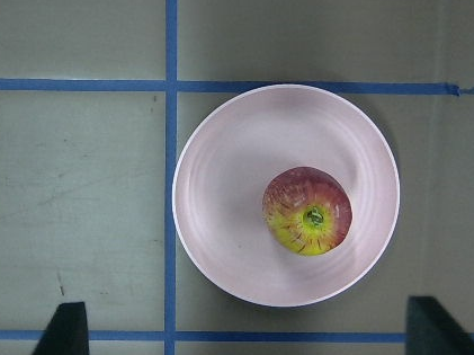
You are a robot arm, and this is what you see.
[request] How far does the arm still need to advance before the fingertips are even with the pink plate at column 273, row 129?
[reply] 313 millimetres.
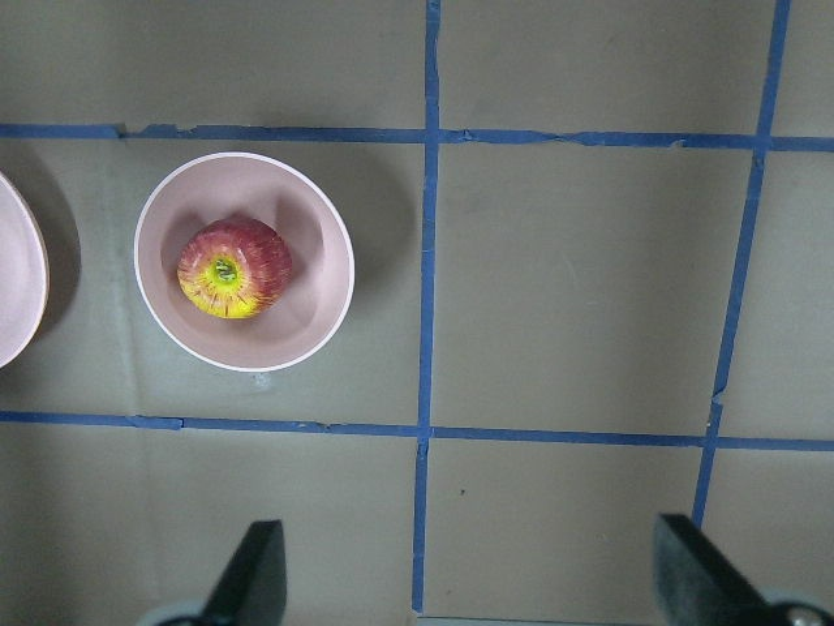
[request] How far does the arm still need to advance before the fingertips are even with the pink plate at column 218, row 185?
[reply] 284 millimetres.
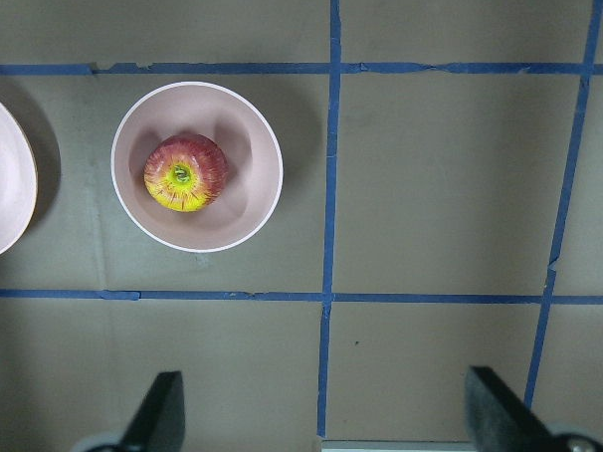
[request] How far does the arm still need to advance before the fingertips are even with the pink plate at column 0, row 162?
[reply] 315 millimetres.
